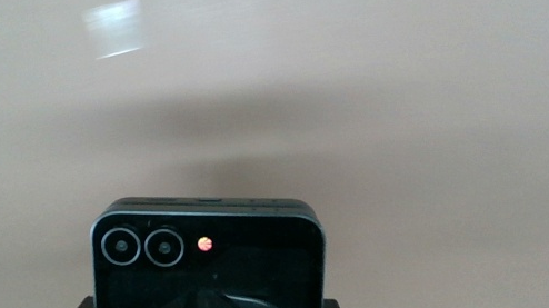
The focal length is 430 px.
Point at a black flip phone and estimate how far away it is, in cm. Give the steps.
Position in the image: (210, 282)
Endpoints: (96, 305), (321, 305)
Span in pixels = 321 - 96 = 225 px
Actual span ≈ 7.1 cm
Depth = focal length * actual span / span in pixels = 430 * 7.1 / 225 = 13.6 cm
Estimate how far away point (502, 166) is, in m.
0.294
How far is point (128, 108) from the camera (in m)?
0.277
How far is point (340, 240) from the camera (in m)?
0.302
